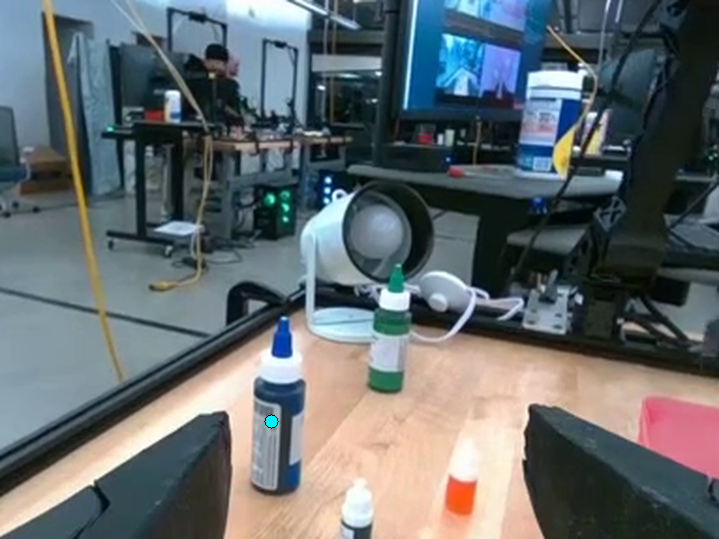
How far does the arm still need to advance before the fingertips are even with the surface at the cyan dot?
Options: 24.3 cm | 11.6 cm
24.3 cm
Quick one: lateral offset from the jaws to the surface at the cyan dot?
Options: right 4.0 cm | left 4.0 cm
left 4.0 cm
